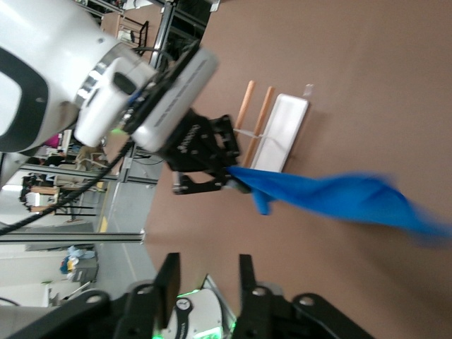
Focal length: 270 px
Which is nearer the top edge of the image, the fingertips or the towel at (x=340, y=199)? the towel at (x=340, y=199)
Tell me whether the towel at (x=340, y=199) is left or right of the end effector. right
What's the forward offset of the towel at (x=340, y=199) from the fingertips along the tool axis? 7.1 in
